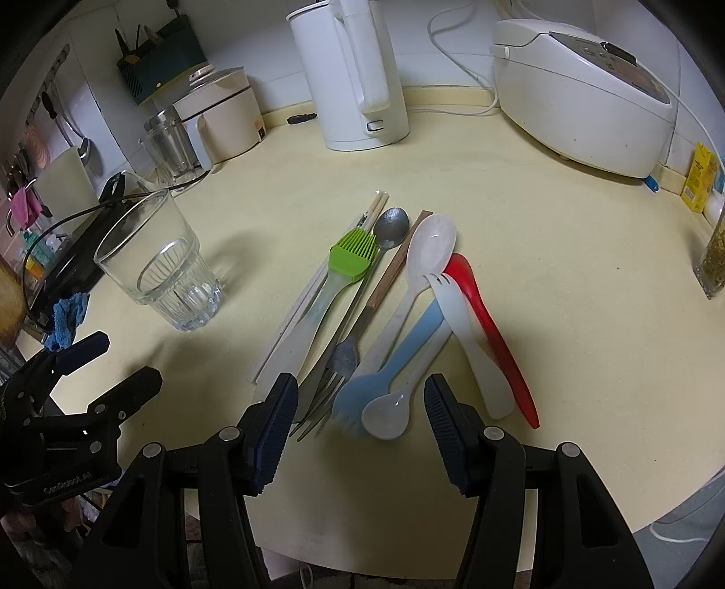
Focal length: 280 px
**What's the distance from my viewpoint to the metal fork located at (335, 367)?
(A) 17 cm (B) 9 cm**
A

**What's the distance from my viewpoint to the beige spoon located at (430, 248)?
(A) 20 cm (B) 6 cm (C) 36 cm (D) 11 cm**
A

**What's the distance from my viewpoint to the metal spoon located at (392, 226)?
(A) 13 cm (B) 22 cm**
B

**What's the distance from my viewpoint to the red spoon located at (489, 325)?
(A) 5 cm (B) 17 cm (C) 2 cm (D) 9 cm**
B

**What's the distance from my viewpoint to the point at (424, 430)?
(A) 14 cm (B) 7 cm**
A

**What's the distance from my viewpoint to the green silicone brush located at (353, 253)?
(A) 35 cm (B) 21 cm**
B

**From this vantage point, how far off is the white spork located at (462, 325)?
(A) 4 cm (B) 9 cm (C) 33 cm (D) 17 cm**
D

**What is the distance between the metal fork located at (335, 367) and the green silicone brush located at (353, 253), measured point to point?
(A) 16 cm (B) 9 cm**
B

